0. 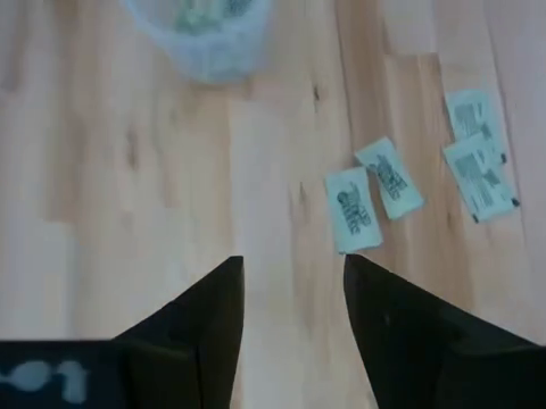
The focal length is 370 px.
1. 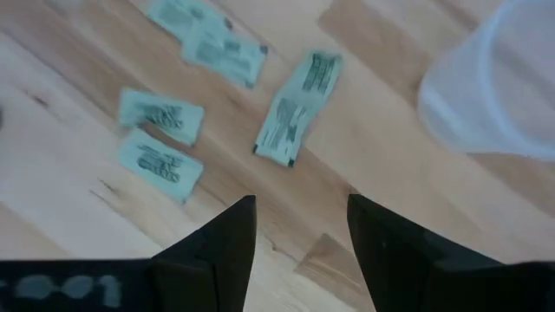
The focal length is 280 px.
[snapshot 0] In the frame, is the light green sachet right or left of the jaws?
right
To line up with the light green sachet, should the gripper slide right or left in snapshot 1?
left
